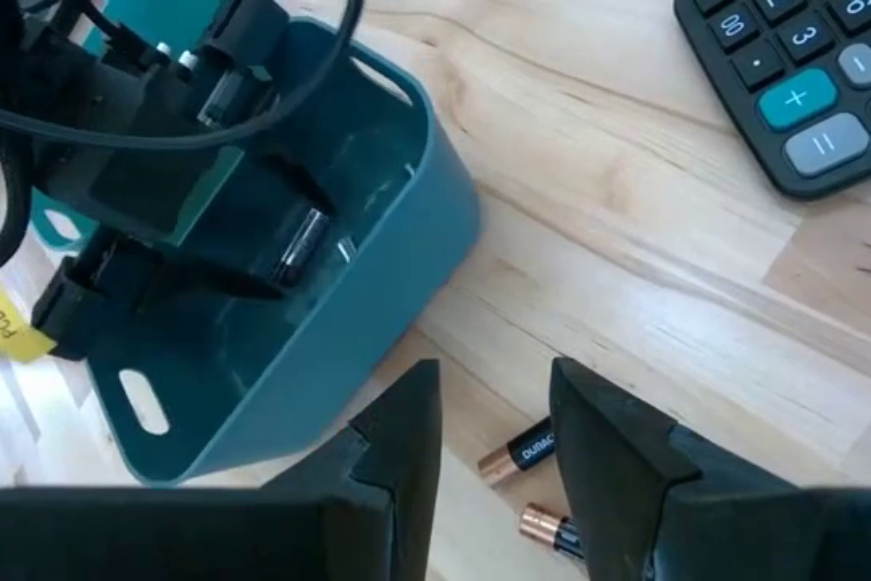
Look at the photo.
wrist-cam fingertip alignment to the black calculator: right by 131 millimeters, then up by 66 millimeters
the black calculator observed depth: 189 millimeters
